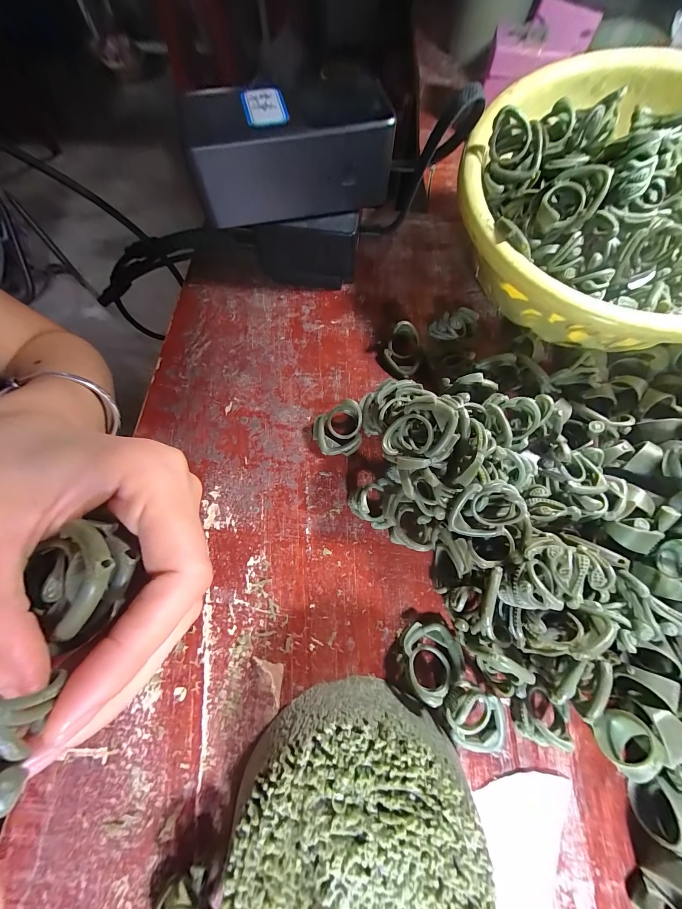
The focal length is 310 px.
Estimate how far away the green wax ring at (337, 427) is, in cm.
21.3
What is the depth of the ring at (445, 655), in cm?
16.7
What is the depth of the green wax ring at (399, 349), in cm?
23.6
